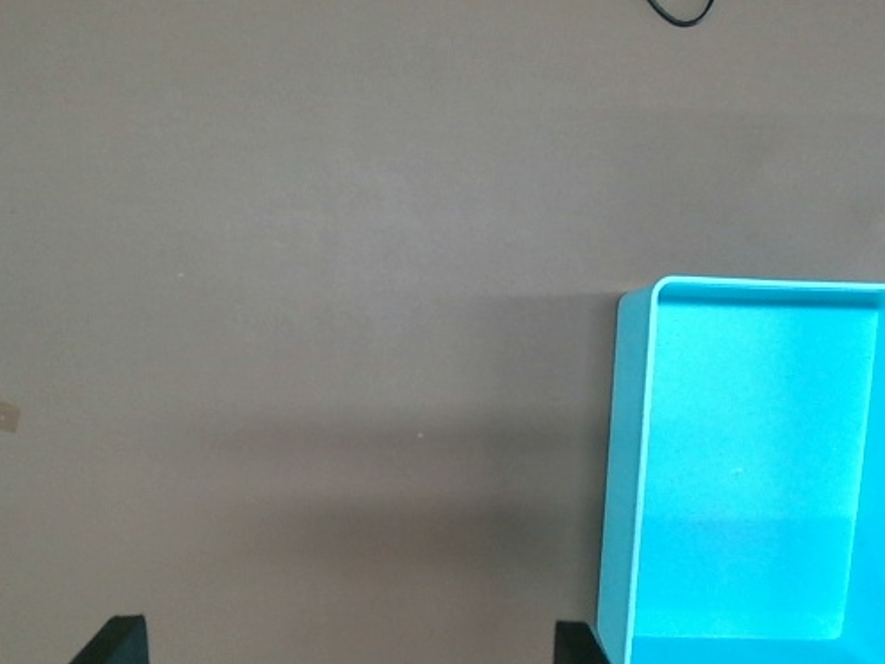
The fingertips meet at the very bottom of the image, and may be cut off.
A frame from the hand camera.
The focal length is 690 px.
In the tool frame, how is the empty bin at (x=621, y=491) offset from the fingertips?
7.2in to the right / 2.5in down / 14.3in forward
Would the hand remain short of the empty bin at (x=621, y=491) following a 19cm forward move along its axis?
Yes
